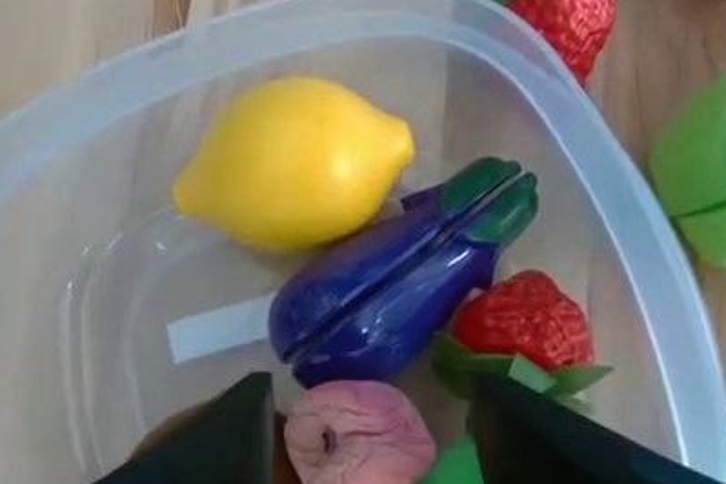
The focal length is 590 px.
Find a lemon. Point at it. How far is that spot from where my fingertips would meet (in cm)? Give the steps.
Where the fingertips would meet: pixel (380, 396), depth ≈ 10.9 cm
Lemon: pixel (290, 159), depth ≈ 13.6 cm
Ahead = object depth - fingertip depth = 13.6 - 10.9 = 2.7 cm
Right of the fingertips ≈ -1.8 cm
Down from the fingertips ≈ -5.0 cm
Straight-line distance = sqrt(ahead^2 + right^2 + down^2) = sqrt(2.7^2 + (-1.8)^2 + (-5.0)^2) = 6.0 cm
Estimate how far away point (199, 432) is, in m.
0.079
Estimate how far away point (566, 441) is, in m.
0.075
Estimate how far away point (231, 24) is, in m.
0.189
